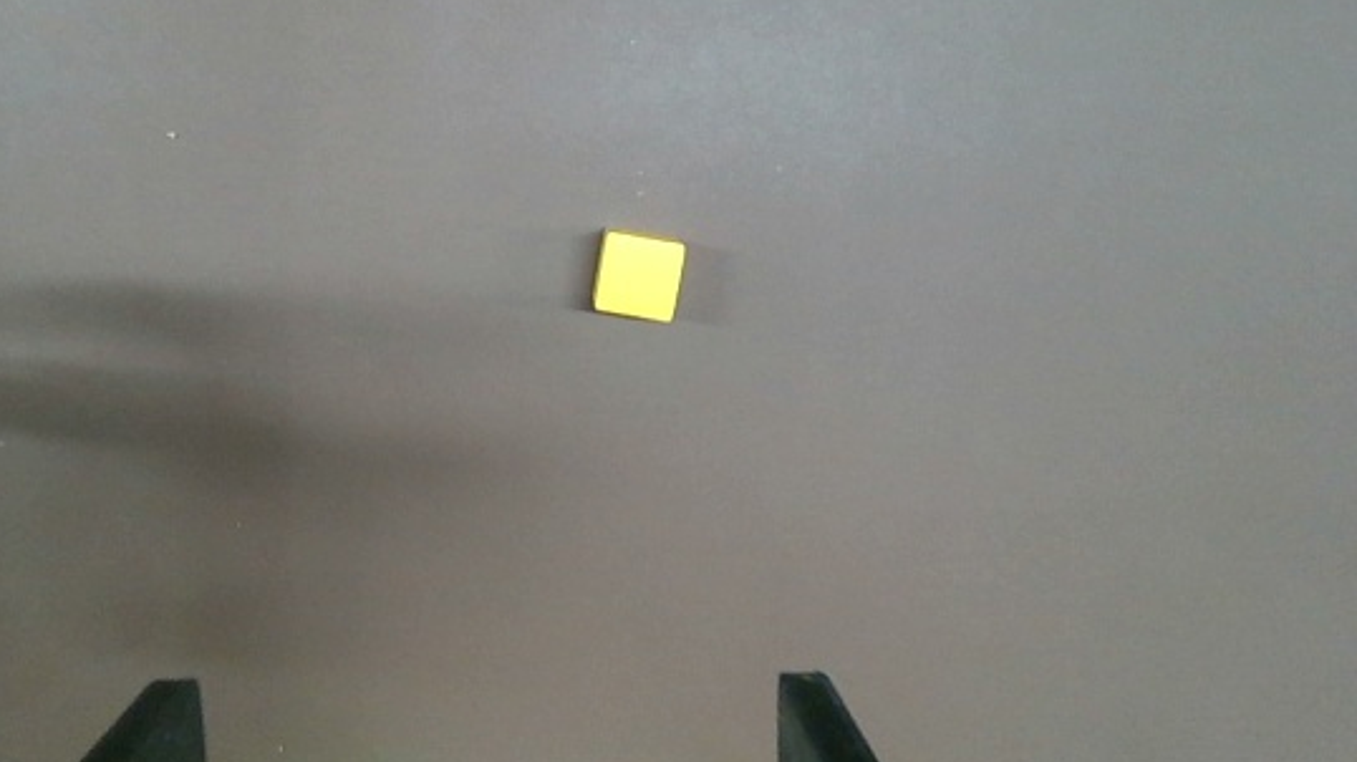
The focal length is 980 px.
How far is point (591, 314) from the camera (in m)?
0.667
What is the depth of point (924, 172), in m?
0.642
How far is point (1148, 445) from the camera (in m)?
0.670
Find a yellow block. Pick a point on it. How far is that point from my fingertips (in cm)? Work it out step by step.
Where the fingertips would meet: at (491, 692), depth ~ 16.4 cm
Yellow block: at (641, 268), depth ~ 61.4 cm
Ahead = object depth - fingertip depth = 61.4 - 16.4 = 45.0 cm
Right of the fingertips ~ 6.5 cm
Down from the fingertips ~ -10.3 cm
Distance = sqrt(ahead**2 + right**2 + down**2) = sqrt(45.0**2 + 6.5**2 + (-10.3)**2) = 46.6 cm
